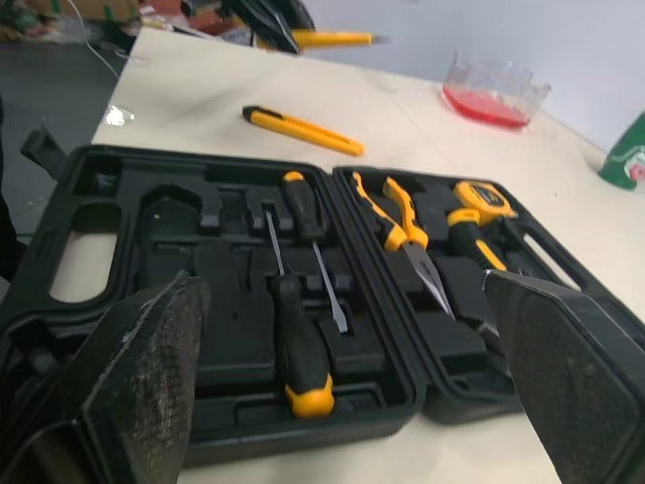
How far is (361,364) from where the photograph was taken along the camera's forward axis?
0.209 meters

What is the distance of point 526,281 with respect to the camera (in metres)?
0.084

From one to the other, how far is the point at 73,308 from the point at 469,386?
0.205m

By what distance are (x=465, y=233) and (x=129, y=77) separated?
0.428 meters

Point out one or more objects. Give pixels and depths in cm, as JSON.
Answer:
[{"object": "yellow utility knife", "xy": [303, 130], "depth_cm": 44.9}]

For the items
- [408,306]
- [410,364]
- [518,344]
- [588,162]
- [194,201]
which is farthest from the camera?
[588,162]

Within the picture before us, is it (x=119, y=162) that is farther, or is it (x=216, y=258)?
(x=119, y=162)

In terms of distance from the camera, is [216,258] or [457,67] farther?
[457,67]

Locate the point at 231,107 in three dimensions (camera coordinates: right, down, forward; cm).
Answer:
(-11.0, -16.3, 47.5)

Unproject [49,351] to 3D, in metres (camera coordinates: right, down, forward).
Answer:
(-0.127, 0.050, 0.182)

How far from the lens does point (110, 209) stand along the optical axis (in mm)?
252

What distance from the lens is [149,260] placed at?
0.798 feet

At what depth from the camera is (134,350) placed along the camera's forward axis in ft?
0.198

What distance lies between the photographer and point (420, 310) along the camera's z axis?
25.2 centimetres

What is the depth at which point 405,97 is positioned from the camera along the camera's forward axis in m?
0.686

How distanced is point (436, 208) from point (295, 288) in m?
0.171

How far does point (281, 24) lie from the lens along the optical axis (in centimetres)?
29.6

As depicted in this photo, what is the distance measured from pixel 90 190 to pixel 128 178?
0.027 m
